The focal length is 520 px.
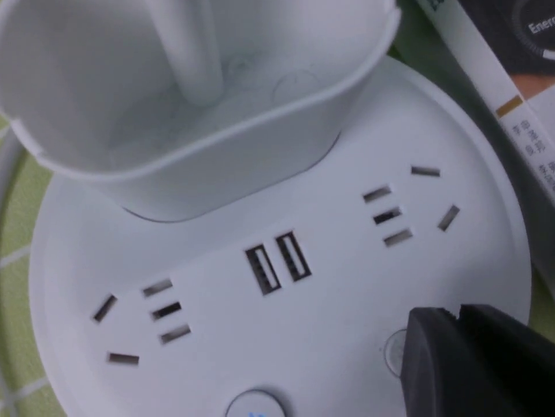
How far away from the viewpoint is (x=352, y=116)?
0.463 ft

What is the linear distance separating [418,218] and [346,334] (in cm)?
3.6

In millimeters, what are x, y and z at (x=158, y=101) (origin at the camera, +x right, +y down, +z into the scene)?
(-33, -29, 142)

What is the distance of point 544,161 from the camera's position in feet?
0.454

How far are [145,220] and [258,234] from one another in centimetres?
3.0

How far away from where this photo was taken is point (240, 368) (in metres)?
0.130

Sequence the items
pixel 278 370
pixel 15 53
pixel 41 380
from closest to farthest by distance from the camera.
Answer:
pixel 15 53, pixel 278 370, pixel 41 380

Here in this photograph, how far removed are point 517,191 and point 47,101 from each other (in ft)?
0.444

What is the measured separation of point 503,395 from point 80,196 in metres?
0.108

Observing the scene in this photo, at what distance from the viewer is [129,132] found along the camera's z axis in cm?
14.0

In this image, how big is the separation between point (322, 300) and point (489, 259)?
0.045 m

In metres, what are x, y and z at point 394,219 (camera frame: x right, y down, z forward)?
(0.030, 0.003, 0.138)

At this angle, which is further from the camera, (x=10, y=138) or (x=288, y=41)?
(x=10, y=138)

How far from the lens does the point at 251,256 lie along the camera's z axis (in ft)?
0.442

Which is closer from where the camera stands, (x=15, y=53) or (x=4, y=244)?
(x=15, y=53)

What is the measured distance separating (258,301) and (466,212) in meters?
0.059

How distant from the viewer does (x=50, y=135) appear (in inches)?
3.80

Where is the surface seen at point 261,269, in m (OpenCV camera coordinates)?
(-0.004, 0.016, 0.134)

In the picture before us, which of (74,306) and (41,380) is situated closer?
(74,306)

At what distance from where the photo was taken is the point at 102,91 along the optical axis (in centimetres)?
12.4

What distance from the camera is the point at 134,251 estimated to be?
134 millimetres

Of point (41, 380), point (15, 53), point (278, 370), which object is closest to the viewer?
point (15, 53)

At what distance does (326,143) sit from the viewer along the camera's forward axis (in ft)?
0.409
